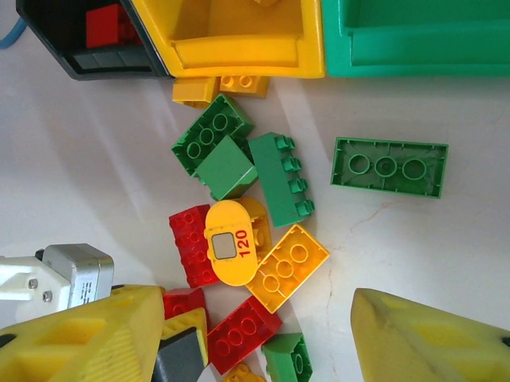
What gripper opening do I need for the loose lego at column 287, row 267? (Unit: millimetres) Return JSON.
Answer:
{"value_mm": 31}
